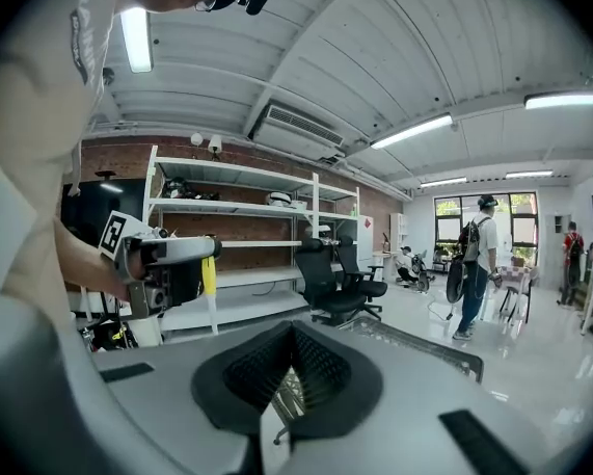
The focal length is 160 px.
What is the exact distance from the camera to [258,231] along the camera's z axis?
2.42 metres

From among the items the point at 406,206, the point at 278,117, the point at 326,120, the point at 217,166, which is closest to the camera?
the point at 217,166

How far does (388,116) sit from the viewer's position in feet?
6.03

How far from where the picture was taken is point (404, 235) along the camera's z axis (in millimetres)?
4775

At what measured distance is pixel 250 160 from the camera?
234.9 centimetres

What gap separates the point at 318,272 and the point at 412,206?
525.0 cm

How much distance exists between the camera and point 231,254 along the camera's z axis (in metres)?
2.21

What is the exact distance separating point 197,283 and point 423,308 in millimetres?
3045

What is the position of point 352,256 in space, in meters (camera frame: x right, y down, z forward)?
(0.837, 0.275, 2.250)

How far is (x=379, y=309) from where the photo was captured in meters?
2.02

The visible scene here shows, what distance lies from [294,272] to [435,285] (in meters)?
3.65

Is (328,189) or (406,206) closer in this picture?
(328,189)

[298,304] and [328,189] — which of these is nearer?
[298,304]

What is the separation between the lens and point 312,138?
2.26 metres

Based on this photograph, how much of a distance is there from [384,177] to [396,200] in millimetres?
1377

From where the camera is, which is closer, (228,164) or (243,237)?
(228,164)

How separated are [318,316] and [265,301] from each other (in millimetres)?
773

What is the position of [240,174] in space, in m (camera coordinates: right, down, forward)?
(-0.673, -0.769, 1.773)

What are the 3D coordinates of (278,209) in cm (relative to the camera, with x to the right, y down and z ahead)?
(-21.3, -34.1, 187.7)

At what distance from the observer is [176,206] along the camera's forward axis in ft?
4.71

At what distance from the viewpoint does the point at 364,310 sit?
6.351 feet

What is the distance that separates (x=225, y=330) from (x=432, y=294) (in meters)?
3.72

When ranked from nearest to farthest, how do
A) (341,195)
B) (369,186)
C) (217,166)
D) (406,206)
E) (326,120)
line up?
(217,166), (326,120), (341,195), (369,186), (406,206)
